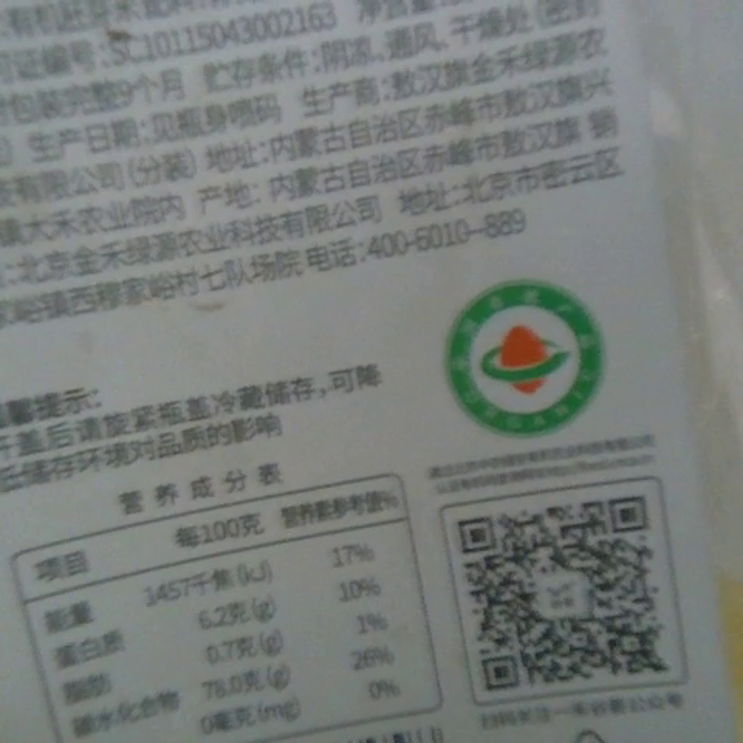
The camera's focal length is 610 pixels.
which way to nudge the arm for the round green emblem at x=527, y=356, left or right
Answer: right
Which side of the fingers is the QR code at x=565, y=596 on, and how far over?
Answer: right by 1.5cm
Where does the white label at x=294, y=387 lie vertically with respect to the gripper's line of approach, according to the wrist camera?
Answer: up by 5.0cm
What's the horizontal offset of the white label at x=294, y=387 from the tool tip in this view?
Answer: left by 0.7cm
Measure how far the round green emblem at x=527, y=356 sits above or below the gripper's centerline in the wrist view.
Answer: up by 5.2cm
